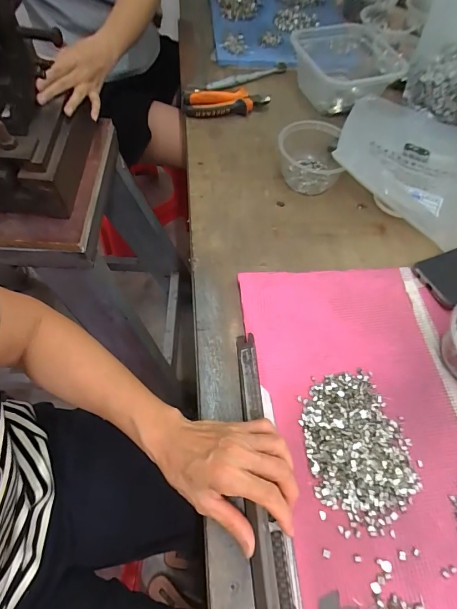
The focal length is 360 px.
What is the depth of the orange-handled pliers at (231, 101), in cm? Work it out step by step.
Edge pixels: (182, 103), (269, 102)
Physical size parallel to the image plane ≈ 15.8 cm
Apparent size = sqrt((269 - 182)^2 + (103 - 102)^2) = 87 px
Distance from the camera = focal length * physical size / apparent size = 360 * 15.8 / 87 = 65.4 cm
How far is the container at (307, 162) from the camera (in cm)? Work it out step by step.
Edge pixels: (311, 120), (311, 195)
Physical size parallel to the image plane ≈ 11.7 cm
Apparent size = 195 - 120 = 75 px
Distance from the camera = focal length * physical size / apparent size = 360 * 11.7 / 75 = 56.2 cm
